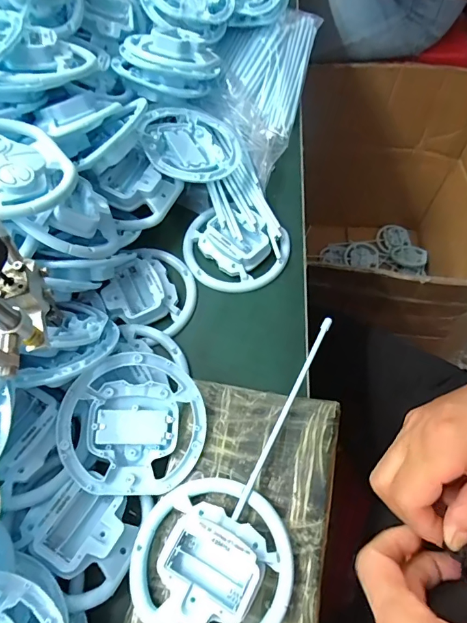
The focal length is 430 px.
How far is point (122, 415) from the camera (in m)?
0.303
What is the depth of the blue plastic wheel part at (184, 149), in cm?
42.6
